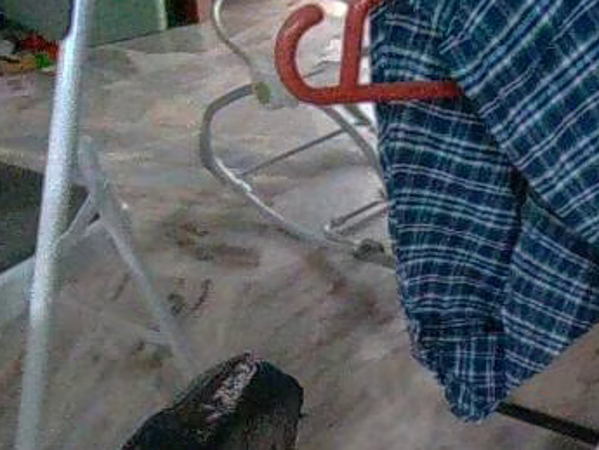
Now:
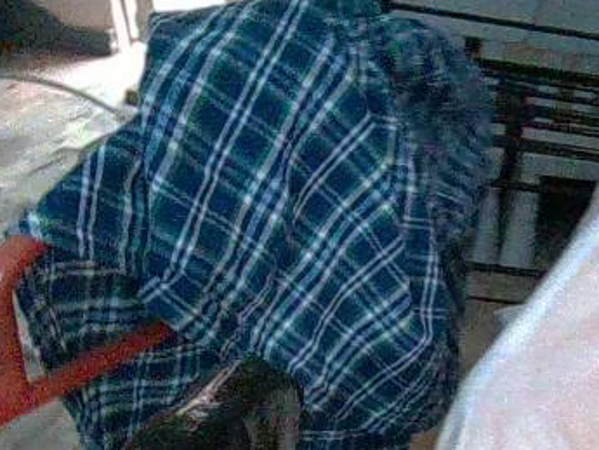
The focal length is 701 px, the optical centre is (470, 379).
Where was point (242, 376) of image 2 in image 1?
on the gripper
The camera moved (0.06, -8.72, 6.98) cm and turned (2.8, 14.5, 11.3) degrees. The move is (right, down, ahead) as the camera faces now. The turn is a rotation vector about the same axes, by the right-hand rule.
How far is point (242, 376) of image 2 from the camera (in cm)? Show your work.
In image 1: it moves with the camera, so can't triangulate
Depth ≈ 8.8 cm
